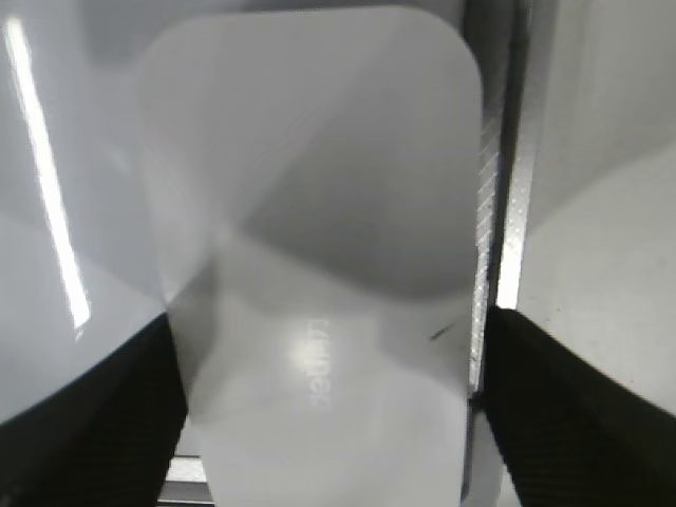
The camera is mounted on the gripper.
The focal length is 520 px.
> Camera-to-spot at pixel (75, 362) range?
6.4 inches
> what is distance of the spot at pixel (248, 406) to the camera
4.7 inches
> Work out how far the eraser seen at (317, 264) is from the camera's viewpoint.
4.0 inches
